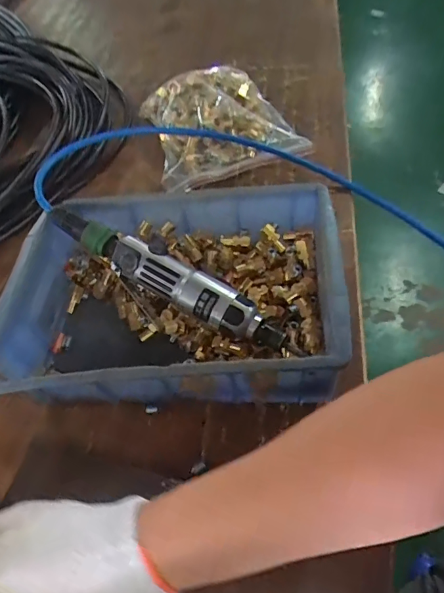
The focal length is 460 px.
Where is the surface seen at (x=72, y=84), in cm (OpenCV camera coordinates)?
(-24.4, -34.5, 74.9)

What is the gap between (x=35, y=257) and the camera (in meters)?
0.452

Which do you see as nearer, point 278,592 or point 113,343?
point 278,592

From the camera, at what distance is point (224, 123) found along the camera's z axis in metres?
0.636

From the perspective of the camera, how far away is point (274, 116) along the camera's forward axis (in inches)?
25.27

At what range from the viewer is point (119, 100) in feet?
2.507

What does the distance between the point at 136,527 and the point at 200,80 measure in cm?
60.2

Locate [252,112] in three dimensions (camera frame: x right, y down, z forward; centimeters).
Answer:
(4.3, -25.7, 64.2)

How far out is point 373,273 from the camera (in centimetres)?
137.7

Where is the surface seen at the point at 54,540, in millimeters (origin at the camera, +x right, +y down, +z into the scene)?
(-91, 132, 248)

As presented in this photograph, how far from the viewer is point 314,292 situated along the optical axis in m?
0.431

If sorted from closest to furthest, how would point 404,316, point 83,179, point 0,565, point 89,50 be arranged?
1. point 0,565
2. point 83,179
3. point 89,50
4. point 404,316

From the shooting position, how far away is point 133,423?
0.414m

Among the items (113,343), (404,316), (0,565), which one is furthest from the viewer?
(404,316)

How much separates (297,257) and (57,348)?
0.257 meters

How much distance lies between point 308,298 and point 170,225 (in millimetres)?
161

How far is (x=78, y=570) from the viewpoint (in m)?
0.242

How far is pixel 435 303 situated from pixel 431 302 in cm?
1.4

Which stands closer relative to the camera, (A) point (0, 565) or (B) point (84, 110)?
(A) point (0, 565)

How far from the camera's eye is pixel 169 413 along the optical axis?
0.414 m

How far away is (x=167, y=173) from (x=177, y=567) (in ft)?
1.535

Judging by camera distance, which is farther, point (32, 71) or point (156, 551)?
point (32, 71)

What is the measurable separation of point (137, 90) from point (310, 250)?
56.6 cm
